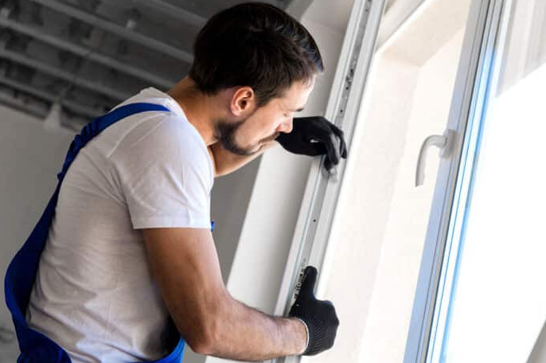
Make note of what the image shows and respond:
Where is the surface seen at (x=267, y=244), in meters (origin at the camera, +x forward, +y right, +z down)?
(2.75, -0.02, 0.24)

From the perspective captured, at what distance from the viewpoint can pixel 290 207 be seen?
9.14 feet

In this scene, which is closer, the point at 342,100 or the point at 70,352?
the point at 70,352

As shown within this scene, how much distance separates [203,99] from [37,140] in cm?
421

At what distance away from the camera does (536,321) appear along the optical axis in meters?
1.18

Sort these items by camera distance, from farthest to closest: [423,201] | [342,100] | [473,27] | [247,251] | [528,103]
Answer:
[423,201] → [247,251] → [342,100] → [473,27] → [528,103]

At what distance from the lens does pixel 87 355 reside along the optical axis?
1.48 meters

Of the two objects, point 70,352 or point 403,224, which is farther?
point 403,224

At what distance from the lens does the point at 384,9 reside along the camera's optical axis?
7.51 ft

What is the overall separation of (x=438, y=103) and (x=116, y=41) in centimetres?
218

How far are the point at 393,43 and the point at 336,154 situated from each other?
86 centimetres

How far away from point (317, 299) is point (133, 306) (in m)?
0.59

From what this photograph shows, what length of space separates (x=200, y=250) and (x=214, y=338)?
19 centimetres

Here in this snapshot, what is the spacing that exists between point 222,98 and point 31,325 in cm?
68

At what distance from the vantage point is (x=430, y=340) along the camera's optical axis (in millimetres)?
1527

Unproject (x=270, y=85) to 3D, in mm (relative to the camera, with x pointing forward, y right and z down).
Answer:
(1757, -7, -233)

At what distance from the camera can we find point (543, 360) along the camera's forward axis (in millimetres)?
1080

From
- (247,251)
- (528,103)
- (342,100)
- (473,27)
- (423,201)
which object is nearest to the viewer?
(528,103)

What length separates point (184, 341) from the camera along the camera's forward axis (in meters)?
1.55

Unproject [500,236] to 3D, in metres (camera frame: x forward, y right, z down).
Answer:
(1.42, 0.45, 0.11)

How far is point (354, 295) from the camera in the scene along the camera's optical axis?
2445mm

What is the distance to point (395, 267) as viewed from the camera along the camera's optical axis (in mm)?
2872

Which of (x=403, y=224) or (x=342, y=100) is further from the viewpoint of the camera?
(x=403, y=224)
